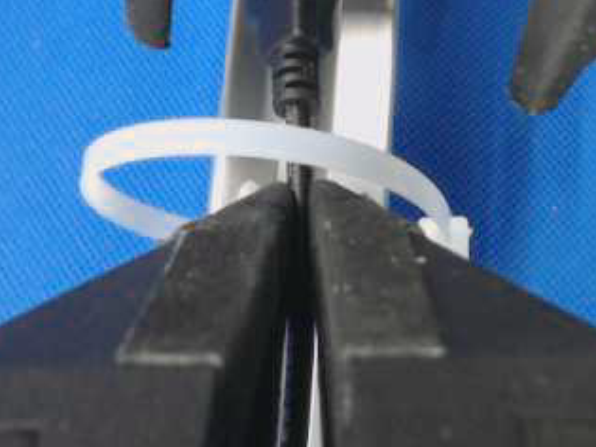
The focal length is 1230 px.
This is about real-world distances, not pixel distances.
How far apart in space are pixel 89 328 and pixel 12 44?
5.80 inches

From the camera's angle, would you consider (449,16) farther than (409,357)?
Yes

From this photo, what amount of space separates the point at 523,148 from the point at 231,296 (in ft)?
0.45

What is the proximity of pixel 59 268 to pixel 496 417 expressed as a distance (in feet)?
0.48

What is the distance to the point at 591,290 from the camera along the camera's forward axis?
228 millimetres

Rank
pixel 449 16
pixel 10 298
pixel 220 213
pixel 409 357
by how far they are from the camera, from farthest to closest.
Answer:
pixel 449 16
pixel 10 298
pixel 220 213
pixel 409 357

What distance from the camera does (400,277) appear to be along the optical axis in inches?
4.56

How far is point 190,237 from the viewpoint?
0.430ft

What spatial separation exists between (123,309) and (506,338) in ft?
0.11

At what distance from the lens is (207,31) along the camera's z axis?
0.24 metres

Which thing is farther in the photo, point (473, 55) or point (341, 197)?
point (473, 55)

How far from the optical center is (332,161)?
14.8cm

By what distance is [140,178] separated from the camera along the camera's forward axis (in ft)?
0.76

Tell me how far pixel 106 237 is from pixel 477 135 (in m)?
0.07

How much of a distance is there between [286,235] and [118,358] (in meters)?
0.04

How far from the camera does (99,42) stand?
24.1 cm

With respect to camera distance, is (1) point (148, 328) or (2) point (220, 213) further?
(2) point (220, 213)

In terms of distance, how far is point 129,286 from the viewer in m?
0.12

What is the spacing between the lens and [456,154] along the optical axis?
0.24m

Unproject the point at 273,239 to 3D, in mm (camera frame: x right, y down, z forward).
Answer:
(-3, 2, 134)

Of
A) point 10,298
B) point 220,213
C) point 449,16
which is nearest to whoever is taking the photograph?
point 220,213

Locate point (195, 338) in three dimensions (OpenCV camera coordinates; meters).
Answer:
(-0.008, 0.010, 0.103)

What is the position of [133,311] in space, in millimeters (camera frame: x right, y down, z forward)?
(-14, 8, 108)
